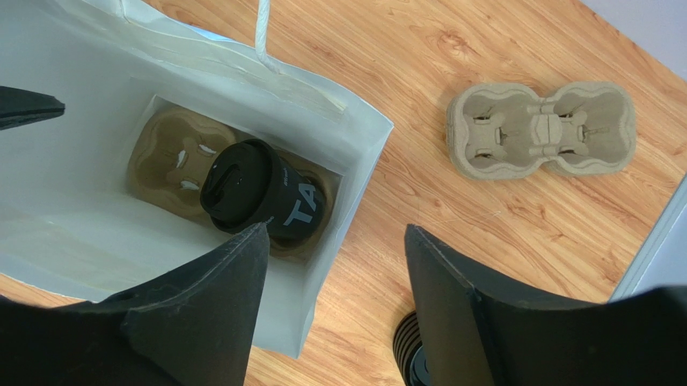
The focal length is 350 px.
distance from camera to the wood-grain table at (484,241) (millimeters): 437
camera-to-surface at (297,231) distance (millimeters): 344
depth to the surface at (513,228) (millimeters): 440
distance from camera to the surface at (233,274) (millimeters): 101
nearer the camera, the surface at (260,136) or the surface at (389,340): surface at (260,136)
